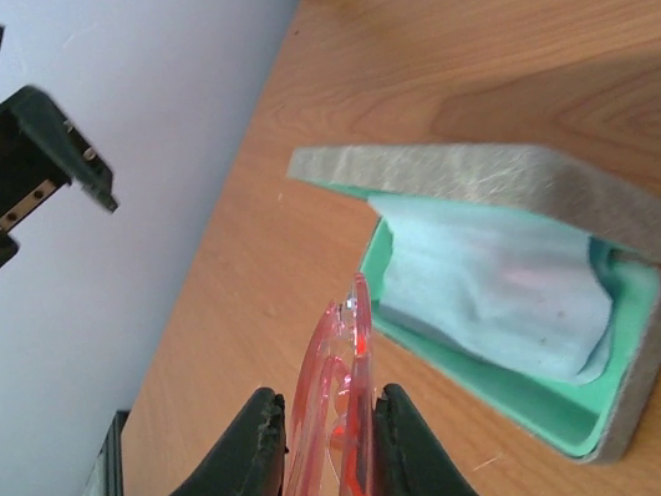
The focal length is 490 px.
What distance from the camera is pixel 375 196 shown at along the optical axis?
0.264 meters

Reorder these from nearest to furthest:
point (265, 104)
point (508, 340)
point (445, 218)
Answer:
point (508, 340) → point (445, 218) → point (265, 104)

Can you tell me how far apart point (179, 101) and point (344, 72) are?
1.142ft

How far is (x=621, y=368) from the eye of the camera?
0.506 ft

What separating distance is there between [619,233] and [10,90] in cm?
71.2

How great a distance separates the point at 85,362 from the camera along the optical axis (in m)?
0.732

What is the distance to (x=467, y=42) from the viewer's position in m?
0.296

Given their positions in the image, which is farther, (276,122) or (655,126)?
(276,122)

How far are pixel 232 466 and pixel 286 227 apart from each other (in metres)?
0.382

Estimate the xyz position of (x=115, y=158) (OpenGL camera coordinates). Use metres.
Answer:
(-0.306, 0.126, -0.679)

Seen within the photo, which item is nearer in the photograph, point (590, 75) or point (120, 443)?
point (590, 75)

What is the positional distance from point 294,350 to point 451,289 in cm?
15.7

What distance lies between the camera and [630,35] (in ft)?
0.659

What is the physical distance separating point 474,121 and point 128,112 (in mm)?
557

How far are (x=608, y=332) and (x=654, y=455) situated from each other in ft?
0.128

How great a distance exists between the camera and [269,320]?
40.7 cm

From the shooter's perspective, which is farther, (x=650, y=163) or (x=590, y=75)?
(x=590, y=75)

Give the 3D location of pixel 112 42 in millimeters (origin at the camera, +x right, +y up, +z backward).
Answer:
(-295, 277, -642)

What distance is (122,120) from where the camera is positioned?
26.41 inches

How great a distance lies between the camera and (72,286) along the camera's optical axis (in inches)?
27.44

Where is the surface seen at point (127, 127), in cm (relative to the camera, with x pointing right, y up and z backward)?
(-28.7, 17.0, -67.6)

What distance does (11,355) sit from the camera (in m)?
0.687

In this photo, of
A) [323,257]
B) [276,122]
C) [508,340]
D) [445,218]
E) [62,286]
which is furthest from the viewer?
[62,286]
